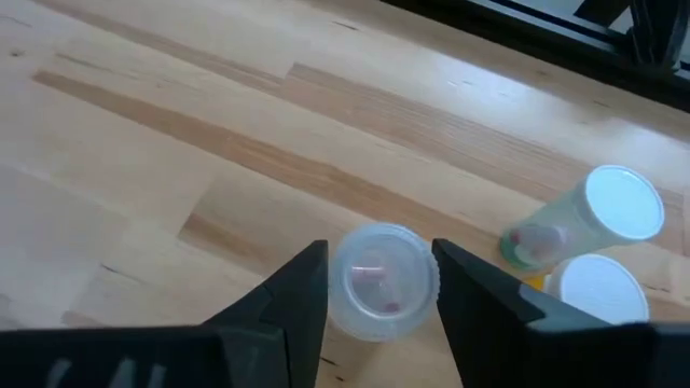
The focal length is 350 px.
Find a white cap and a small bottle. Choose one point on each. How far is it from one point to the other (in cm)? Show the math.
White cap: pixel (590, 281), depth ≈ 9.8 cm
Small bottle: pixel (607, 213), depth ≈ 10.7 cm
Difference in the image plane ≈ 2.2 cm
Depth difference = 10.7 − 9.8 = 0.9 cm
Total distance = √(difference in the image plane² + depth difference²) = √(2.2² + 0.9²) = 2.4 cm
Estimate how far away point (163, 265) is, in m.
0.146
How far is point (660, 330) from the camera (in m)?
0.035
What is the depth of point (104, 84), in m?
0.177
